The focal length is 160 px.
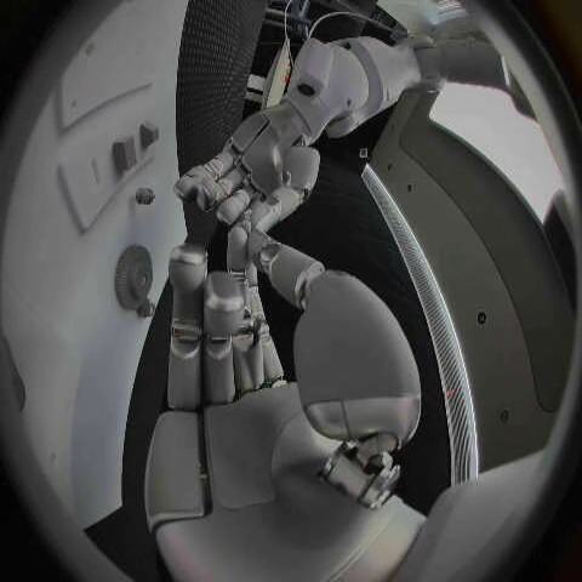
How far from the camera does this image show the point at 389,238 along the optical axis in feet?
5.20

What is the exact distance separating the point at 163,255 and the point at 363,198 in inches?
87.20

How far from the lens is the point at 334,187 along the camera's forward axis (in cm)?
170.0

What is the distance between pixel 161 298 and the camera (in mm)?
239

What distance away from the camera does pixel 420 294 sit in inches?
48.76

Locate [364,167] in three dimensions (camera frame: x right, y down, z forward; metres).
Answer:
(1.285, -1.610, 2.240)

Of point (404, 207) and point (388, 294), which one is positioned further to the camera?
point (404, 207)

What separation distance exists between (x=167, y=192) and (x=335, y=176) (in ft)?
7.17

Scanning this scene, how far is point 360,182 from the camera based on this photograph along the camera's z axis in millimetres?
2156

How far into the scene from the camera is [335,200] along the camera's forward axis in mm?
1543

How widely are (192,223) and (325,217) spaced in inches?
47.69

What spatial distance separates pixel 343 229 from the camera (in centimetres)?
132.9

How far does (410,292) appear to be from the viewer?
1.25 meters

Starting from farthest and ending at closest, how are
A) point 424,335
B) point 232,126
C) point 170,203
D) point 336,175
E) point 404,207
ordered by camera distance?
point 336,175 > point 404,207 > point 424,335 > point 232,126 > point 170,203

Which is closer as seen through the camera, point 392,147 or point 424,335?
point 424,335

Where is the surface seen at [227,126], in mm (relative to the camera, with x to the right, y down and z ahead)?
(-158, -347, 336)

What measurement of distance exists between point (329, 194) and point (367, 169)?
1.32 metres

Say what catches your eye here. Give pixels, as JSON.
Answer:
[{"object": "board", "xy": [61, 255]}]
